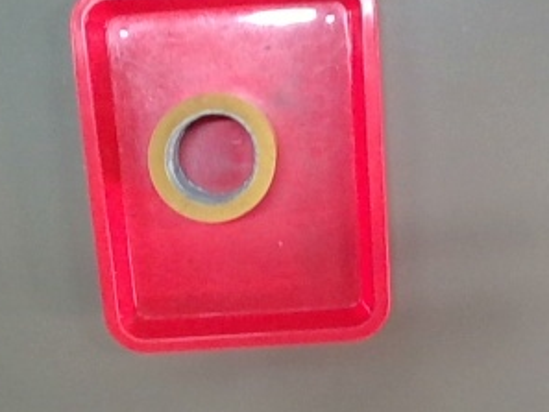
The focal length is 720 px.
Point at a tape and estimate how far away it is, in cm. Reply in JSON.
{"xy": [215, 209], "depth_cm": 62.9}
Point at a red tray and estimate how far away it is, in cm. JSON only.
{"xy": [335, 266], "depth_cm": 68.0}
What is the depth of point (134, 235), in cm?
67.6
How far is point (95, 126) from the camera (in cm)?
63.2
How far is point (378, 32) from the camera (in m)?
0.638
